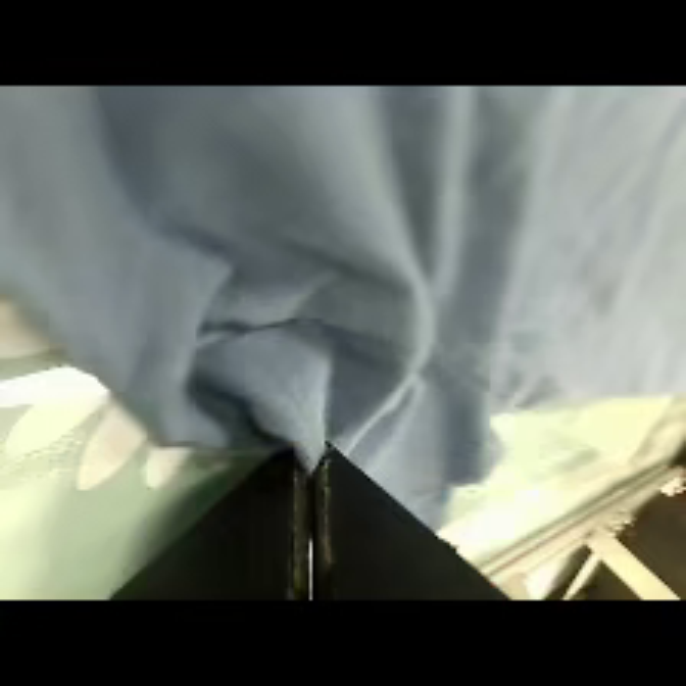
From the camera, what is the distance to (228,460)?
8.05 inches

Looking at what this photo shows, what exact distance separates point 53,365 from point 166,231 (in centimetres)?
3.6

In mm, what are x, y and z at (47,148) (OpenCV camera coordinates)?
(-46, -35, 125)

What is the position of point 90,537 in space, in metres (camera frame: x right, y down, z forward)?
(-0.057, 0.045, 0.182)

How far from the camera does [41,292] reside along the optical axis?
0.137 meters

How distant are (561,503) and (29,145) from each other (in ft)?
1.454

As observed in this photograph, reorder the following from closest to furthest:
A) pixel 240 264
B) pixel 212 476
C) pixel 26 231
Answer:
pixel 26 231 < pixel 240 264 < pixel 212 476

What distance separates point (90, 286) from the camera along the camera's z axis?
145 millimetres

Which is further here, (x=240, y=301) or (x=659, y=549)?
(x=659, y=549)

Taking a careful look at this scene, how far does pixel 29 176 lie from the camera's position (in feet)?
0.411

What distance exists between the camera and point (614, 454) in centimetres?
51.4

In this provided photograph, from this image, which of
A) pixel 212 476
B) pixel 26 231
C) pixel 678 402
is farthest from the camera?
pixel 678 402

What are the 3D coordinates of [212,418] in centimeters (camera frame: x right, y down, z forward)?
(-2.6, 1.6, 18.1)

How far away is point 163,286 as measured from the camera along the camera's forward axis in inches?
6.12

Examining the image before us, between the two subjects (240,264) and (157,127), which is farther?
(240,264)

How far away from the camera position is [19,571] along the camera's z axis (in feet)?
0.561

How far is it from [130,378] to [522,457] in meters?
0.268

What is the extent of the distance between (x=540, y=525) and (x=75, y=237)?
0.414 m

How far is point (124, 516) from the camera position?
0.187 m

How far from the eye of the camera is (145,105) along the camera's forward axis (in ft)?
0.433

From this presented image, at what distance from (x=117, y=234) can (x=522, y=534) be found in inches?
15.15

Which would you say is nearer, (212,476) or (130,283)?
(130,283)
